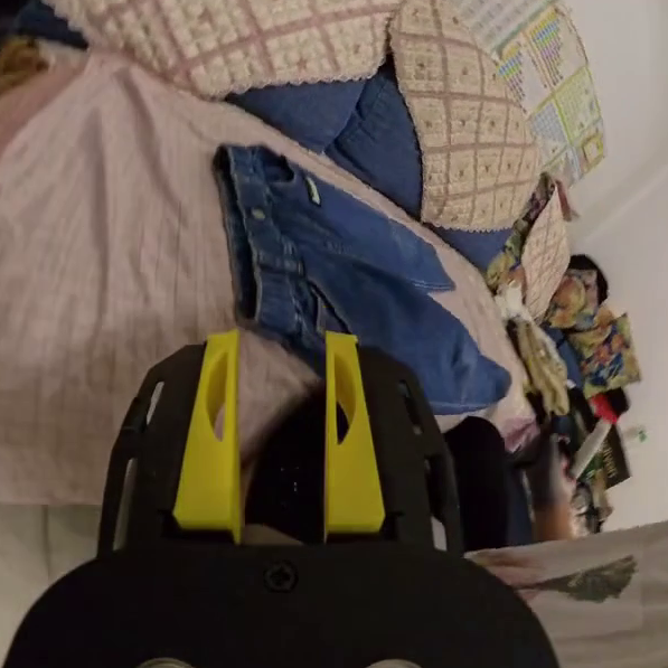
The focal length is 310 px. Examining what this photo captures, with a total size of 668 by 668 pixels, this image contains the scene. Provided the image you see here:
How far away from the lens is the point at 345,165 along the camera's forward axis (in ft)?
4.230

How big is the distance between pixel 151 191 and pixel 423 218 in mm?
1455

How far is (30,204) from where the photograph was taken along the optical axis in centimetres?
27.9

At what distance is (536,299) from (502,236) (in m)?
1.119

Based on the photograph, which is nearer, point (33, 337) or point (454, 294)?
point (33, 337)

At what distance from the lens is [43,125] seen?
326 millimetres

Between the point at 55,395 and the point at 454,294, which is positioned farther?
the point at 454,294

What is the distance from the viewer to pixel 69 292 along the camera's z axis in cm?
28.9

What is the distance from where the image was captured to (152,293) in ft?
1.230

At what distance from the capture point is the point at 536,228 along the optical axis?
222.4cm

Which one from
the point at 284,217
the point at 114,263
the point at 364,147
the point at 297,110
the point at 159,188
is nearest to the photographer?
the point at 114,263

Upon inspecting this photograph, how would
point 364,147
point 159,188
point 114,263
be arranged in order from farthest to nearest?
point 364,147 > point 159,188 > point 114,263

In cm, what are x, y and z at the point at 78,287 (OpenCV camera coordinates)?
(-30.8, -5.9, 30.0)

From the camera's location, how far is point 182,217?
0.475 metres

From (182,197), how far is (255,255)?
19.3 centimetres

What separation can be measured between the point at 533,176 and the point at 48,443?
2620 millimetres

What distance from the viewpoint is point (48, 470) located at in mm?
203

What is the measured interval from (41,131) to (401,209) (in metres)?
1.539

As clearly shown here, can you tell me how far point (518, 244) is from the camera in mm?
2295

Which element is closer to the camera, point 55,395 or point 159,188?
point 55,395

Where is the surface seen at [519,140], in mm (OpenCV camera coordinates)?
(1165, -1143, 1541)

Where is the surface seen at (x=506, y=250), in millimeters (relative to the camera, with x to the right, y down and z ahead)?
(1382, -651, 2288)

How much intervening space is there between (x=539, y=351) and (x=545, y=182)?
1.360 m
